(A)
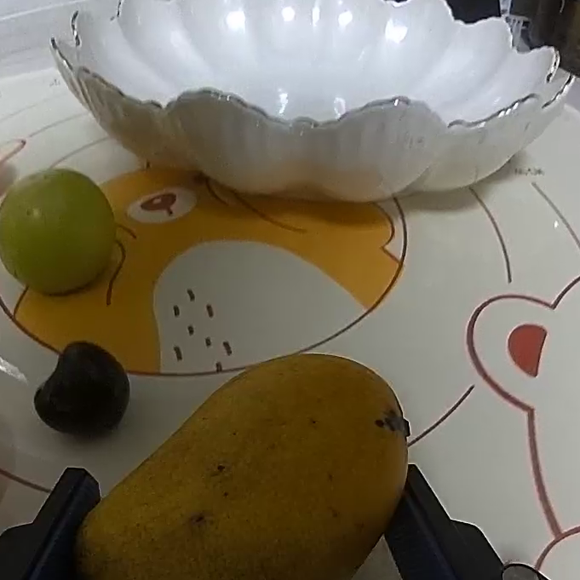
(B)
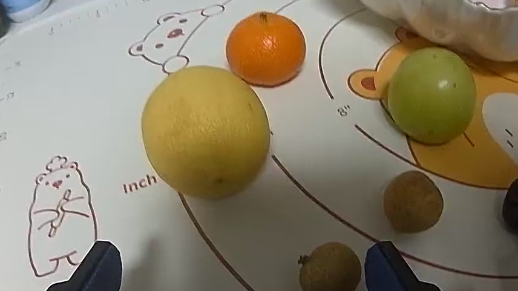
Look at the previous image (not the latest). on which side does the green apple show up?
left
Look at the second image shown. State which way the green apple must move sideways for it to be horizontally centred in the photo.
left
